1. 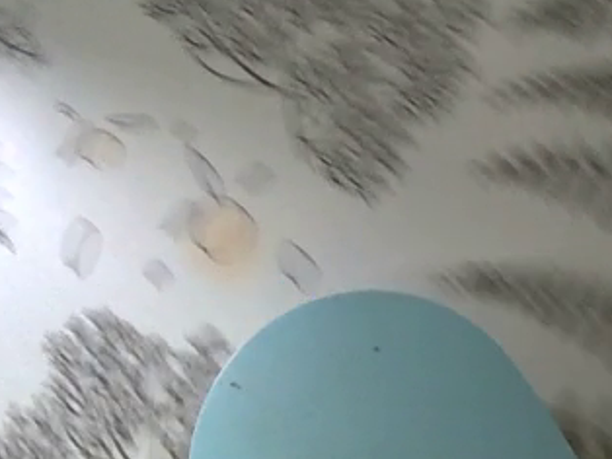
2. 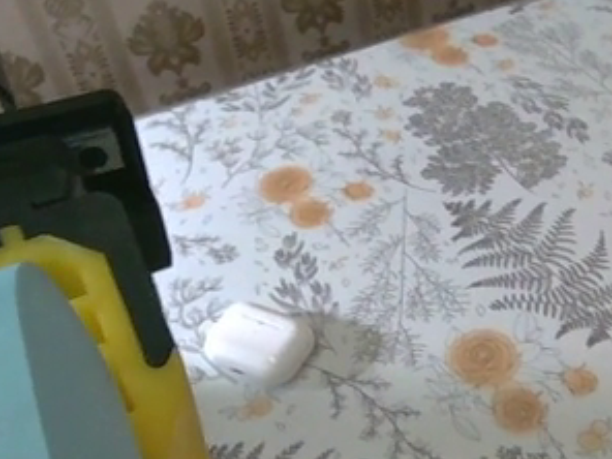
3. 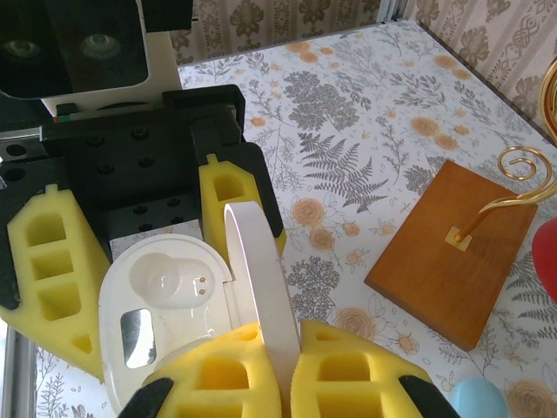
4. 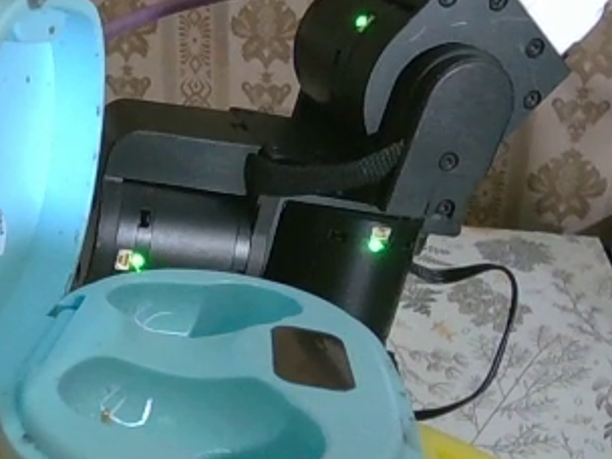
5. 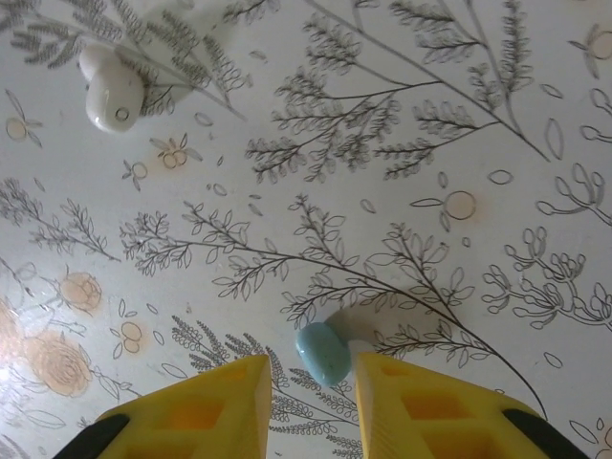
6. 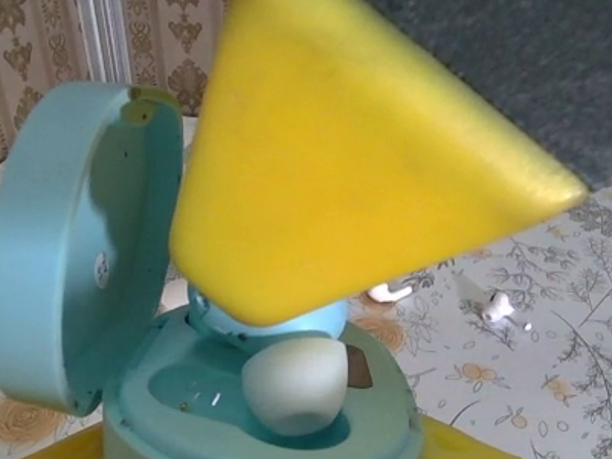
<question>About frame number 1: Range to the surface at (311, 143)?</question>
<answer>12.2 centimetres</answer>
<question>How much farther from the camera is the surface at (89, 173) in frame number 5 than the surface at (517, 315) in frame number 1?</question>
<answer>3.0 centimetres</answer>
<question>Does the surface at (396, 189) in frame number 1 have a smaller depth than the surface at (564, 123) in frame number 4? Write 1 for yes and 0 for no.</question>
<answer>1</answer>
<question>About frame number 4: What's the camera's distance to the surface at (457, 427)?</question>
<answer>48.6 centimetres</answer>
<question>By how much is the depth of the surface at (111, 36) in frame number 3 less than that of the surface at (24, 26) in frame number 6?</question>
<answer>57.7 centimetres</answer>
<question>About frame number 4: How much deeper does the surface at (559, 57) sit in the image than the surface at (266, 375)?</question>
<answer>18.5 centimetres</answer>
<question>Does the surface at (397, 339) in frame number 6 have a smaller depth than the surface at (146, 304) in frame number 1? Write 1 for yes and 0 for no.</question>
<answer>0</answer>
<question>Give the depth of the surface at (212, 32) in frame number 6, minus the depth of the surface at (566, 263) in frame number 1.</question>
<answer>64.9 centimetres</answer>
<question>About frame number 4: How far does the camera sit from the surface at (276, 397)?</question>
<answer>7.8 centimetres</answer>
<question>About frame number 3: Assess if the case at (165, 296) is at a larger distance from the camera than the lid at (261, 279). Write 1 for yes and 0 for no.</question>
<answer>1</answer>
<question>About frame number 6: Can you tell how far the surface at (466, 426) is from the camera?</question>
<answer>33.5 centimetres</answer>
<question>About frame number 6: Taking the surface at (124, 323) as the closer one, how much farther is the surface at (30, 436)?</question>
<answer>23.7 centimetres</answer>
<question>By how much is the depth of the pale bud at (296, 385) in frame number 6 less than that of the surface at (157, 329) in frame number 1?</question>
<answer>5.4 centimetres</answer>
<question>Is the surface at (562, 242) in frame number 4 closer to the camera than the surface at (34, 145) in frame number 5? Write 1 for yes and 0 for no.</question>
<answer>0</answer>
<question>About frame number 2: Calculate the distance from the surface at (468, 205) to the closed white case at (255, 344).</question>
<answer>18.3 centimetres</answer>
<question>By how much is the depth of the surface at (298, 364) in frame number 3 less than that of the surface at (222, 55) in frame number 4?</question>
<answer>67.3 centimetres</answer>
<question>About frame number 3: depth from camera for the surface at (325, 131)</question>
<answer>50.6 centimetres</answer>
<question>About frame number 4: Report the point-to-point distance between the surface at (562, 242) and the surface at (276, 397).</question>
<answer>66.1 centimetres</answer>
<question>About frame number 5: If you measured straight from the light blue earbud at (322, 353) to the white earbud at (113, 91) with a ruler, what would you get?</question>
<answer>10.5 centimetres</answer>
